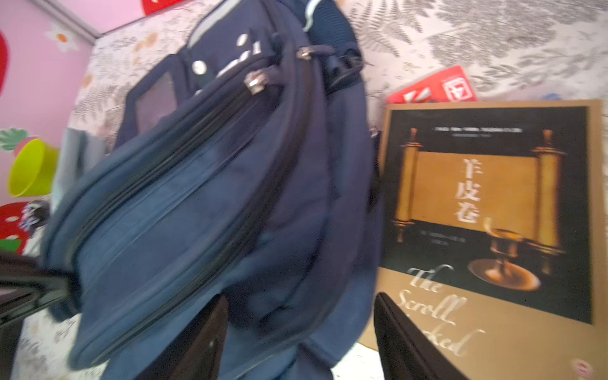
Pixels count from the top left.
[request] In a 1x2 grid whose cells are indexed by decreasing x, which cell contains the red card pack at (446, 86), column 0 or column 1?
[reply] Column 0
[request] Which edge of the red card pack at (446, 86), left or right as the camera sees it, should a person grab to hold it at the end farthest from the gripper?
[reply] Right
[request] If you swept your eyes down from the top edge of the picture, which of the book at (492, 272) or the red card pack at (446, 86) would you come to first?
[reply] The red card pack
